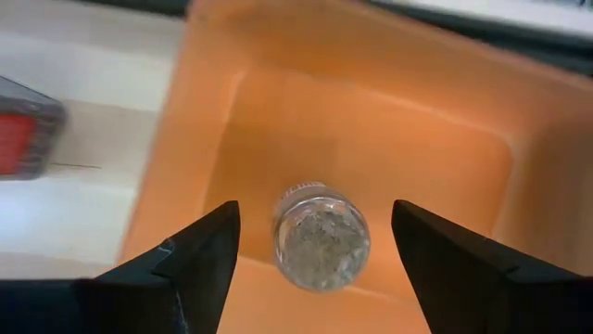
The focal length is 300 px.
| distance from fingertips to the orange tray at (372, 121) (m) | 0.091 |
